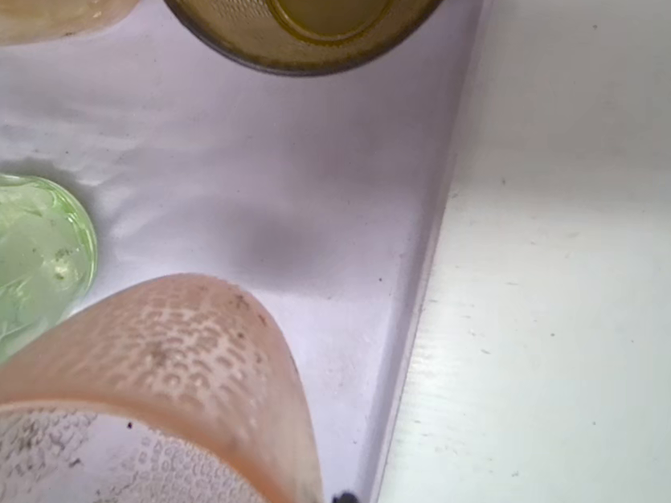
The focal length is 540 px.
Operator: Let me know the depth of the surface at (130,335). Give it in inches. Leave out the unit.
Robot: 3.6
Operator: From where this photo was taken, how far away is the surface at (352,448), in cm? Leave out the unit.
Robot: 21.8
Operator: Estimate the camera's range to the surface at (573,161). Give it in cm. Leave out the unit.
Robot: 19.0
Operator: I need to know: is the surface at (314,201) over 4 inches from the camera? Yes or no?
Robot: Yes.
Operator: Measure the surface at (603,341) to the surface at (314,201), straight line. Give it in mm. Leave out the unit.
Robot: 117
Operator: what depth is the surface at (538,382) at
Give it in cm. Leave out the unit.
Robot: 21.1
